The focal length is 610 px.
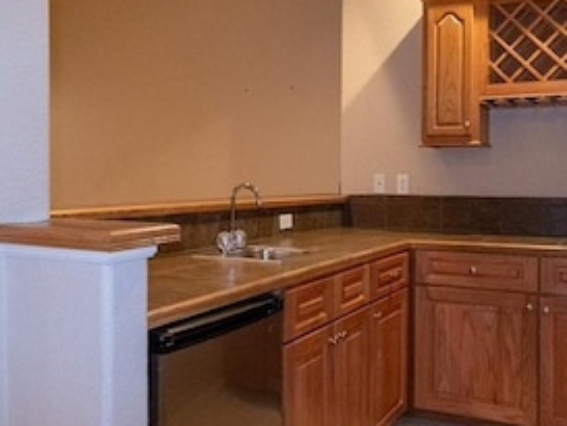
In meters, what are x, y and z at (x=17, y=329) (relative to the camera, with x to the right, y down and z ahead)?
(-0.62, 0.27, 1.51)

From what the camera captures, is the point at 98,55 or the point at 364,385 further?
the point at 98,55

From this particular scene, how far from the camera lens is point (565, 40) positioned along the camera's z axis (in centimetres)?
292

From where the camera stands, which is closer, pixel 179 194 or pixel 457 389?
pixel 457 389

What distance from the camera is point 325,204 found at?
3.61m

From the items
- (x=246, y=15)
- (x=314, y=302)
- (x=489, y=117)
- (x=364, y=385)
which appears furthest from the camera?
(x=246, y=15)

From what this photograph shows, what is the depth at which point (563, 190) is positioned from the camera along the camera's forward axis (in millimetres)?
3167

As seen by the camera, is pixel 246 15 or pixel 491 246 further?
pixel 246 15

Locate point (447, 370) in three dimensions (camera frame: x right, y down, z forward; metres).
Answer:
(0.81, 0.77, 2.93)

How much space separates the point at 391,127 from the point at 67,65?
12.5 feet

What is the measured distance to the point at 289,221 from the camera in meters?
3.24

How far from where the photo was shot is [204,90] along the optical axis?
17.1 ft

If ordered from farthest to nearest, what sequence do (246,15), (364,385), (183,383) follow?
(246,15)
(364,385)
(183,383)

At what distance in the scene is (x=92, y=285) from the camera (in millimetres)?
1353

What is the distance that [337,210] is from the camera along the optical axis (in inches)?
148

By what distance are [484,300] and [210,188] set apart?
9.73 ft

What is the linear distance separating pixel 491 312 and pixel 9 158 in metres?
2.17

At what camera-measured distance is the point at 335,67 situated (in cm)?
456

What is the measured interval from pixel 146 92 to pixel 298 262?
3797mm

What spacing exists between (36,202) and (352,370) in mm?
1377

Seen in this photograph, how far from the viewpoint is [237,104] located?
5.05 m

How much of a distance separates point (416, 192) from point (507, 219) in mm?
562

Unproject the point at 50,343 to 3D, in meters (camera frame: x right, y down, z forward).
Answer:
(-0.52, 0.29, 1.44)
